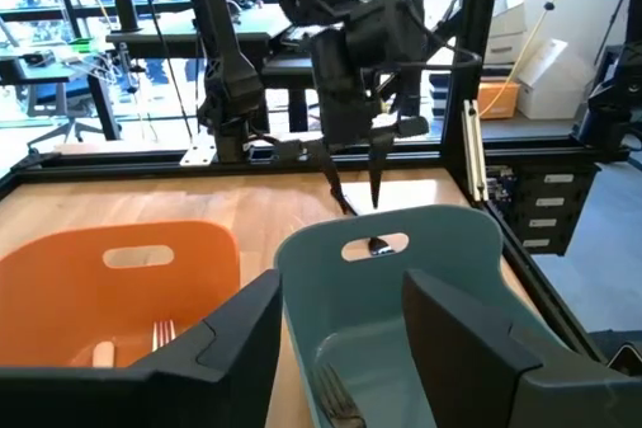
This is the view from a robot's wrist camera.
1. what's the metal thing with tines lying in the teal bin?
a fork
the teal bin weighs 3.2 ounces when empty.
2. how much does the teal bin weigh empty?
3.2 ounces
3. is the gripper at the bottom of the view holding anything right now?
no, nothing between its fingers
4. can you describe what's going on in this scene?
a robot's gripper is pointed over a wooden tabletop with a couple of colorful plastic bins on it, and there's some cutlery inside them. another black robot arm reaches in from the far side. behind the table there's a workshop or office area with desks, a chair and some boxes.
5. Tell the distance of the fingers tips to the orange bin at (45, 280). I need it in metres.
0.326 m
